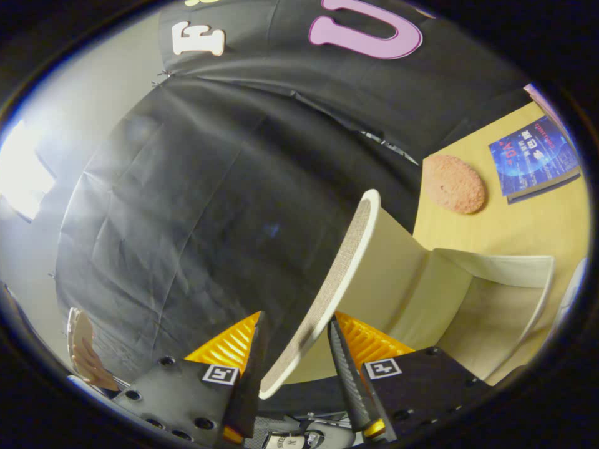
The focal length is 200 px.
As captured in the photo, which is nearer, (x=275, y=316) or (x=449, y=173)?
(x=449, y=173)

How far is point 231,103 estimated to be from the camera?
68.6 centimetres

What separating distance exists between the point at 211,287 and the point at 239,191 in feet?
1.198

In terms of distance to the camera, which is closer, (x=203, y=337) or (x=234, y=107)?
(x=203, y=337)

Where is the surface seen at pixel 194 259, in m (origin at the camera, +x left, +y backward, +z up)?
(0.331, -0.577, -0.122)

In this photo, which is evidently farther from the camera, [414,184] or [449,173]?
[414,184]

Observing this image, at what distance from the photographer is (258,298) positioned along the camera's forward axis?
58.5 centimetres

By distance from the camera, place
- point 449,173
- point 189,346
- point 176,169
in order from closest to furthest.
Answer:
point 449,173 < point 189,346 < point 176,169

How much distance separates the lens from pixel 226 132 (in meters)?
0.669

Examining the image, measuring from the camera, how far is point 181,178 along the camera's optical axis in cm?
61.9

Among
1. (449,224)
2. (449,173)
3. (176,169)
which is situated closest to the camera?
(449,173)

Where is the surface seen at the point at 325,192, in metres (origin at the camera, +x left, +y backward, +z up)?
(-0.087, -0.679, 0.125)

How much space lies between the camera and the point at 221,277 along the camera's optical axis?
580 millimetres

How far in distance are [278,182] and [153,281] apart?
578mm

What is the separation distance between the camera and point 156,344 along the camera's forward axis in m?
0.479

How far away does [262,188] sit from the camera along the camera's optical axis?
65.6 centimetres

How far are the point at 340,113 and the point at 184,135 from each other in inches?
24.43

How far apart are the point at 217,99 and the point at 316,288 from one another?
954mm

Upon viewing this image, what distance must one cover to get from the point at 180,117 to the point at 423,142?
38.92 inches

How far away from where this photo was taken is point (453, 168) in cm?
34.8

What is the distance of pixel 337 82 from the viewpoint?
1.763 ft

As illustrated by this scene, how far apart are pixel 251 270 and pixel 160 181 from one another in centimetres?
49.4

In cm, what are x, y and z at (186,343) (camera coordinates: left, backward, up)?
(38.6, -50.5, -46.1)
